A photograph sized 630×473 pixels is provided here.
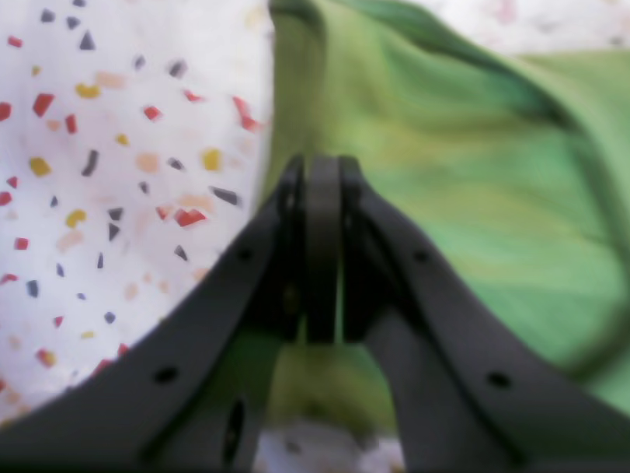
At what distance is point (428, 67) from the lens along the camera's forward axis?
6.99 inches

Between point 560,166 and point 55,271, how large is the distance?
0.259 metres

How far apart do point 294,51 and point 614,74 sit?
142 mm

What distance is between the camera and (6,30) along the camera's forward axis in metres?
0.222

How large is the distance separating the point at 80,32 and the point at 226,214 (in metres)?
0.118

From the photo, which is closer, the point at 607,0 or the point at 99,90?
the point at 607,0

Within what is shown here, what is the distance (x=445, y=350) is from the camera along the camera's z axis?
0.203ft

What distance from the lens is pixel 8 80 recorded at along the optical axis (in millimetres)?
226

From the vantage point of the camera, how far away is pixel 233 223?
0.719 ft

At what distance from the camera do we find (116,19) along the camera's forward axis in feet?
0.695

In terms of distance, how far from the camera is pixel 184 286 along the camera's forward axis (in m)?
0.228

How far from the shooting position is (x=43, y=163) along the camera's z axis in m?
0.230

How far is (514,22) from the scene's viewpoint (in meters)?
0.183

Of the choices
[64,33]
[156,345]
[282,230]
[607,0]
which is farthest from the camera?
[64,33]

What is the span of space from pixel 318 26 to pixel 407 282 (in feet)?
0.487

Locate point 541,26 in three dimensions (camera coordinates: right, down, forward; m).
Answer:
(0.100, -0.093, 0.182)

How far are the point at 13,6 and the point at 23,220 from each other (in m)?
0.111

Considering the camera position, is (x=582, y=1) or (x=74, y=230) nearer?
(x=582, y=1)

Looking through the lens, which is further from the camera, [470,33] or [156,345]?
[470,33]

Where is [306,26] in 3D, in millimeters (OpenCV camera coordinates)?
(-4, -95, 190)

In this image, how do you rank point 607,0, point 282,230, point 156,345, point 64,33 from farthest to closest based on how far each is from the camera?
point 64,33
point 607,0
point 282,230
point 156,345

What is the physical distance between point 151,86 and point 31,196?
9.1 centimetres

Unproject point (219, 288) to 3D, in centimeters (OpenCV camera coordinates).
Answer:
(-1.7, 0.9, 7.7)
